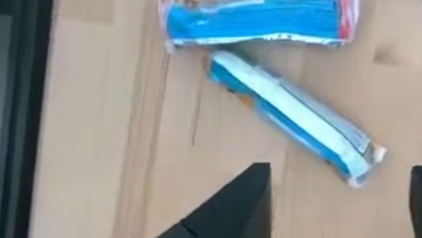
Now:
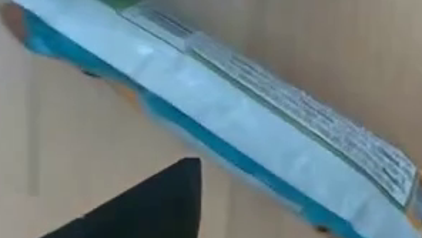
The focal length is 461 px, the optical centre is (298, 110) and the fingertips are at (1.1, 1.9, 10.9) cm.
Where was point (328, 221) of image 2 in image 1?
[331, 157]
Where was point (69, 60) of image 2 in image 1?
[226, 84]
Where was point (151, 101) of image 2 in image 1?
[262, 103]
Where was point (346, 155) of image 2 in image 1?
[341, 131]
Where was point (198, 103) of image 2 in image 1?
[282, 105]
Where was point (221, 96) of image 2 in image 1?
[291, 103]
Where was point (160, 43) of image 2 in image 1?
[269, 80]
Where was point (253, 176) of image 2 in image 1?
[300, 136]
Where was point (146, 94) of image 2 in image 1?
[260, 100]
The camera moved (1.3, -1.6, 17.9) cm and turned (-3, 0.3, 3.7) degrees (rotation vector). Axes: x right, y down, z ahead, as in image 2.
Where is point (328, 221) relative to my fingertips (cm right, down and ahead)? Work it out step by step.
In image 1: (331, 157)
Lens distortion: small
With the camera's turn undone = (331, 157) rotated by (3, -0.3, -3.7) degrees = (331, 131)
Parallax in y = 131 - 221 = -90 px
Pixels from centre = 131 - 110 = 21 px
Depth = (focal length * move down - pixels from centre * move ahead) / parallax = (461 * (-1.6) - 21 * 17.9) / (-90) = (-737.6 - 375.9) / (-90) = -1113.5 / (-90) = 12.4 cm
Right of the camera = (x - centre x) * depth / focal length = (328 - 298) * 12.4 / 461 = 0.8 cm
Down from the camera = (y - centre y) * depth / focal length = (221 - 110) * 12.4 / 461 = 3.0 cm
From the fingertips = (right, down, depth) - fingertips = (0.8, 3.0, 12.4) - (1.1, 1.9, 10.9) = (-0.3, 1.1, 1.5) cm
Between the fingers? maybe
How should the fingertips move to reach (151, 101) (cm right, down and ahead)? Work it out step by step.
In image 1: (262, 103)
Lens distortion: small
With the camera's turn undone = (262, 103) rotated by (3, -0.3, -3.7) degrees = (258, 81)
Parallax in x = 258 - 151 = 107 px
Pixels from centre = 258 - 298 = -40 px
Depth = (focal length * move right - pixels from centre * move ahead) / parallax = (461 * 1.3 - (-40) * 17.9) / 107 = (599.3 - (-716)) / 107 = 1315.3 / 107 = 12.3 cm
Right of the camera = (x - centre x) * depth / focal length = (151 - 298) * 12.3 / 461 = -3.9 cm
Down from the camera = (y - centre y) * depth / focal length = (101 - 110) * 12.3 / 461 = -0.2 cm
From the fingertips = (right, down, depth) - fingertips = (-3.9, -0.2, 12.3) - (1.1, 1.9, 10.9) = (-5.0, -2.1, 1.4) cm
Between the fingers? no
